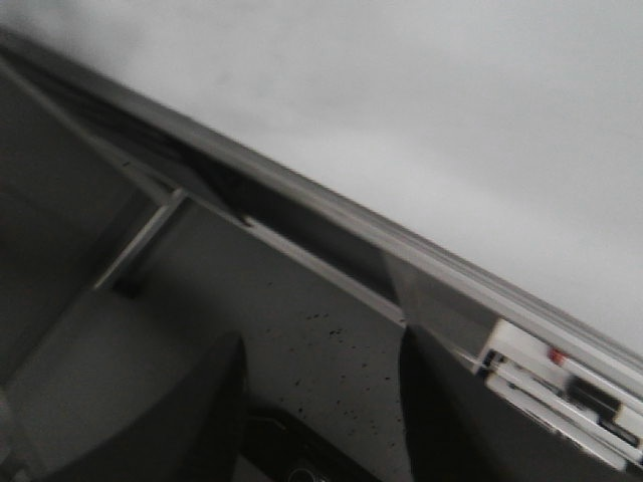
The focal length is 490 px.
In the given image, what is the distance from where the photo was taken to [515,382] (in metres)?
0.373

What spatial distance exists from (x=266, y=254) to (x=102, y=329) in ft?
1.550

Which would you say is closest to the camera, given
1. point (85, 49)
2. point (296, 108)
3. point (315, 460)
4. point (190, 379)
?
point (190, 379)

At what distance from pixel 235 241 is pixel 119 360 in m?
0.413

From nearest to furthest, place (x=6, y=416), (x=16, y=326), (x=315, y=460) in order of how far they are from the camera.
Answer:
(x=6, y=416) → (x=315, y=460) → (x=16, y=326)

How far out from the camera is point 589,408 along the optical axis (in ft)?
1.162

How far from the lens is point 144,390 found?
3.922ft

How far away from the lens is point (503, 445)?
0.224ft

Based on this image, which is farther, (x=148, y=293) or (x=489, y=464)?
(x=148, y=293)

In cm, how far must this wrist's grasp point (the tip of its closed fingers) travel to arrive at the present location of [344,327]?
102.9

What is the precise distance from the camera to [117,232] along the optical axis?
128.8cm

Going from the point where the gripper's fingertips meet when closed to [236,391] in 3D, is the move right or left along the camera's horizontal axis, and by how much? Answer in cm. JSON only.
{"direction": "left", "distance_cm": 1.9}

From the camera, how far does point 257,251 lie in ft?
4.113

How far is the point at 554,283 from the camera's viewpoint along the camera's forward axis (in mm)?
236

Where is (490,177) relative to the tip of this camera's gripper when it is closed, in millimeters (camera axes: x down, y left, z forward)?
(-57, -77, 116)

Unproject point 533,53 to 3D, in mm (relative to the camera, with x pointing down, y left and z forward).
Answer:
(-71, -83, 199)

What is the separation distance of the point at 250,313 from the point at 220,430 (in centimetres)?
113.1

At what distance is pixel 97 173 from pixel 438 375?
119.7cm

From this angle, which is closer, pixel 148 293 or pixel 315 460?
pixel 315 460

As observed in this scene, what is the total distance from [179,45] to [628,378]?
0.318 m

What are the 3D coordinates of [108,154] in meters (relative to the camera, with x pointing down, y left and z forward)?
(-0.162, 0.460, 1.047)

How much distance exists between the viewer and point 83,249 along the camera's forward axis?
48.97 inches

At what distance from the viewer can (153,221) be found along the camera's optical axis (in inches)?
49.80

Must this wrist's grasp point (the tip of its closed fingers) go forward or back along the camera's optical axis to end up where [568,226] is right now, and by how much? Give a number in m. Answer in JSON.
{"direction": "forward", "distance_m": 0.103}

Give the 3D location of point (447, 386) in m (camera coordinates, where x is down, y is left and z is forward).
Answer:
(0.027, -0.021, 0.086)

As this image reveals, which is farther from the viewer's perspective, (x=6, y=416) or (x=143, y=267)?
(x=143, y=267)

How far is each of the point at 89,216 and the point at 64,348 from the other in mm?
368
